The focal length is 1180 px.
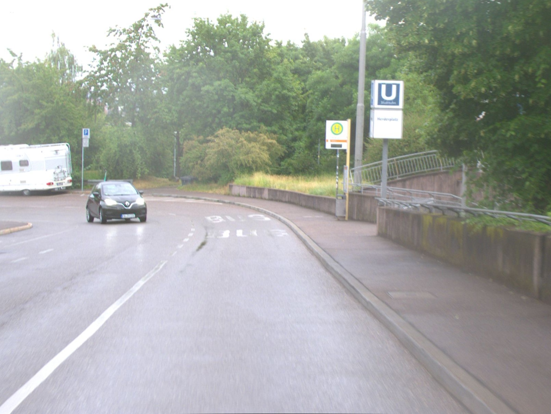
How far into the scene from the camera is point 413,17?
57.3 ft

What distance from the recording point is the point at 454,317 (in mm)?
12748

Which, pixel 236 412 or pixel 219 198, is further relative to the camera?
pixel 219 198

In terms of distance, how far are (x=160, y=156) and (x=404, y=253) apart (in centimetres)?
5236

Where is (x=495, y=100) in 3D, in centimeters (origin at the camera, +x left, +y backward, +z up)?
(-335, -1798, 161)

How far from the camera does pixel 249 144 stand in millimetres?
63357

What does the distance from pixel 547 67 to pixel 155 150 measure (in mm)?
57166

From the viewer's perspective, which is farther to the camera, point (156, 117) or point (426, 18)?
point (156, 117)

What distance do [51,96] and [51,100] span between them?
0.88ft

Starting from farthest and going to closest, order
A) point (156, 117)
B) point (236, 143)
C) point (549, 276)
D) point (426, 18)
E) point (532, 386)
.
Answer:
point (156, 117) → point (236, 143) → point (426, 18) → point (549, 276) → point (532, 386)

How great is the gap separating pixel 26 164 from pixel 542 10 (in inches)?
2206

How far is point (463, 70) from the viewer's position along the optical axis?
19.0 m

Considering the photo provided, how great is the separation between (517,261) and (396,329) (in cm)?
374

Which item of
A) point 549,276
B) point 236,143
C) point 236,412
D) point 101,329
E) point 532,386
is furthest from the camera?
point 236,143

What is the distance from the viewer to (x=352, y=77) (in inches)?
2918

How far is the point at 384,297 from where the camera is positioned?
1482cm

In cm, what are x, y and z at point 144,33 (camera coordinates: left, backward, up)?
(838, -7530, 1099)

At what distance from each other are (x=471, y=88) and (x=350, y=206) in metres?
22.0

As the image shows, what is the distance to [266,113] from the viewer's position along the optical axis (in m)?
68.2

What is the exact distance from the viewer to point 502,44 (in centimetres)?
1798

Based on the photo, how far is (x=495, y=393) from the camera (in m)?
8.18

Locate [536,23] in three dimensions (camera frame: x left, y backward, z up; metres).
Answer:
(-3.91, -17.63, 2.72)
